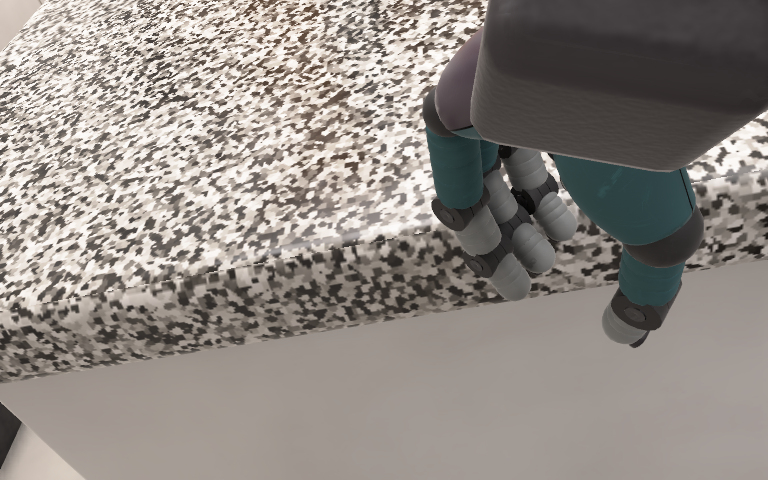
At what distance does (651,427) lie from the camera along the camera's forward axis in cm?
52.7

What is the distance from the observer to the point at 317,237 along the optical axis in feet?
1.125

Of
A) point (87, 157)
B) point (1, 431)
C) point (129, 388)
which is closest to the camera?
point (87, 157)

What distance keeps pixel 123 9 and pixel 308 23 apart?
24.1 centimetres

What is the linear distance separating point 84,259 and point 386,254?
17.2 cm

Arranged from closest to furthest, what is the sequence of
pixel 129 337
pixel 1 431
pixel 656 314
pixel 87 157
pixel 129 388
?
pixel 656 314, pixel 129 337, pixel 87 157, pixel 129 388, pixel 1 431

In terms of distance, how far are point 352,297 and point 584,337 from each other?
0.610 ft

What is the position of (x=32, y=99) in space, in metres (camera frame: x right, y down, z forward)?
(-0.283, -0.113, 0.566)

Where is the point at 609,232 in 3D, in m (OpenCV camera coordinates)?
(0.062, -0.002, 0.193)

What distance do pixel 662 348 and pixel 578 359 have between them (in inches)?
2.14

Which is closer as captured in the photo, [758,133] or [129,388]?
[758,133]

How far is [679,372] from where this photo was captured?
48.1cm

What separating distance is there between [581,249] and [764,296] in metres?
0.178

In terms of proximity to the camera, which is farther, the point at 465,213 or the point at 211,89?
the point at 211,89

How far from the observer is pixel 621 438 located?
53.8 centimetres

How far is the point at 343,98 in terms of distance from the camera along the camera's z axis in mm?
434

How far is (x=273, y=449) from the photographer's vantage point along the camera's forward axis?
558 millimetres

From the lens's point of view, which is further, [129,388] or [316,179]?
[129,388]

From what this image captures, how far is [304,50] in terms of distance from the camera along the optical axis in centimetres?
49.9

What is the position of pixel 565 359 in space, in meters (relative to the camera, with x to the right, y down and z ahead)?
(0.122, 0.080, 0.474)

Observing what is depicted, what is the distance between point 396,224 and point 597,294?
16.2 centimetres

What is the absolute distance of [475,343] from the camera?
464mm

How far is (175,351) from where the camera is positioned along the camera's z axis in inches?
15.00
